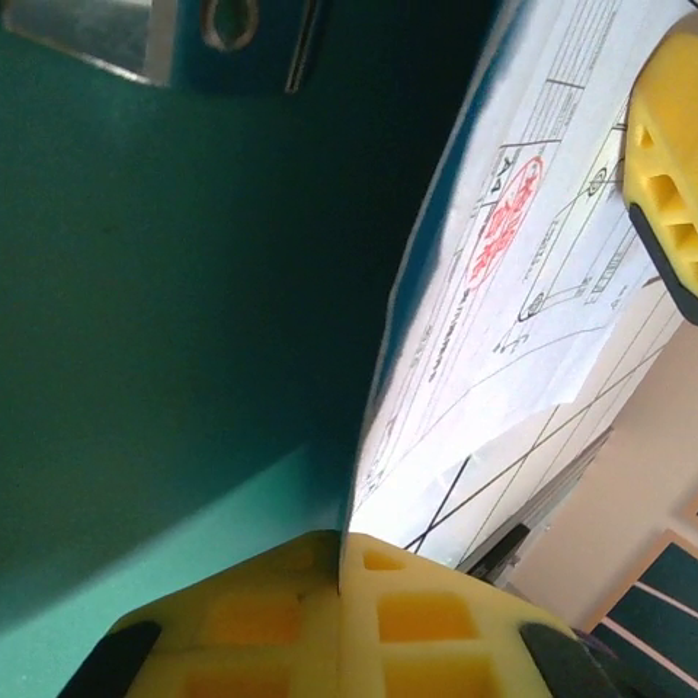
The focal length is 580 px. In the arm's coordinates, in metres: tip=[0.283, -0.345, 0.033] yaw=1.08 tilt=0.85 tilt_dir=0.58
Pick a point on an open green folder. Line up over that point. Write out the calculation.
Open green folder: pixel (80, 291)
Going straight down, the gripper lands at: (249, 480)
Offset right in the image ≈ -0.014 m
Offset up in the image ≈ 0.055 m
Image right, in the arm's axes = (cos(yaw), sin(yaw)) = (cos(1.08), sin(1.08)) = (0.471, 0.882)
Image up, in the arm's axes = (-sin(yaw), cos(yaw)) = (-0.882, 0.471)
Move = offset right × image right + offset up × image up = -0.014 × (0.471, 0.882) + 0.055 × (-0.882, 0.471) = (-0.055, 0.014) m
Target = tip + move = (0.283, -0.345) + (-0.055, 0.014) = (0.228, -0.331) m
Length of the move = √((-0.055)² + 0.014²) = 0.057 m
Already lined up (within 0.02 m)? 0.057 ≥ 0.02, so no
